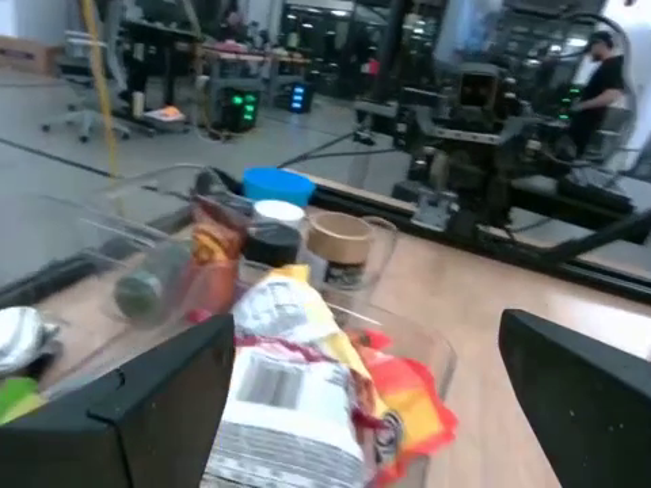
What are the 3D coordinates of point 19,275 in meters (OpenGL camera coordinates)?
(-0.272, -0.028, -0.386)

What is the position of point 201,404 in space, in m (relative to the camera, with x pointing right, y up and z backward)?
(-0.024, -0.031, -0.085)

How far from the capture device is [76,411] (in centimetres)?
6.0

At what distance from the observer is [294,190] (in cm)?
74.5

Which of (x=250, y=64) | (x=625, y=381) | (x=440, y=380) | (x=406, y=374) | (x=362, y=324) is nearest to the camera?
(x=625, y=381)

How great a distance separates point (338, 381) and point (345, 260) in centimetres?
18.5

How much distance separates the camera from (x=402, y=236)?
71.7 centimetres

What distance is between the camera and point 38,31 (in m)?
4.99

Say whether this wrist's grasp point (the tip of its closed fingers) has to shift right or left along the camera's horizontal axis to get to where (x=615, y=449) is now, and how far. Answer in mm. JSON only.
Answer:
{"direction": "right", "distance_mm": 37}

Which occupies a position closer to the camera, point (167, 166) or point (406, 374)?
point (406, 374)

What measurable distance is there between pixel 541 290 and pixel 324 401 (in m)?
0.54

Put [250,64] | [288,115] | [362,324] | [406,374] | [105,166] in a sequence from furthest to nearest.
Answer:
[288,115] > [250,64] > [105,166] > [362,324] > [406,374]

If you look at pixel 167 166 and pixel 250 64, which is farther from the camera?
pixel 250 64

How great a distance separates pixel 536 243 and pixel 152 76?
439.2 cm

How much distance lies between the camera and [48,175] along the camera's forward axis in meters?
2.80

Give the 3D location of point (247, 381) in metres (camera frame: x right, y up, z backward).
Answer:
(-0.035, -0.062, -0.196)

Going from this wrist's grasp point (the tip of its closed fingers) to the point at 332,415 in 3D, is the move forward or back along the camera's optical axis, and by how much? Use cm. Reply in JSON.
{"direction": "forward", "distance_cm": 7.6}

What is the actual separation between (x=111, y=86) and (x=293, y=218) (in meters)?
3.99

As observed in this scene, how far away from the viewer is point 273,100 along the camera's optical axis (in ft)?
17.60

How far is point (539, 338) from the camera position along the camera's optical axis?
0.09 meters

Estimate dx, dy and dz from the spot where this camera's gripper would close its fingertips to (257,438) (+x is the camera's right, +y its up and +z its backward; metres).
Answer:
(-0.037, -0.058, -0.065)

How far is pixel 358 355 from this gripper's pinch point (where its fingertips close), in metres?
0.15

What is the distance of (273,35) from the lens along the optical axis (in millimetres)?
5006

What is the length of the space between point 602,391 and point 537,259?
2.244 feet

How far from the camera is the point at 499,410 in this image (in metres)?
0.38

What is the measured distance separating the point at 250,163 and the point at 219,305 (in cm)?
370.2

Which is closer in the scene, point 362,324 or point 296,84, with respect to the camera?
point 362,324
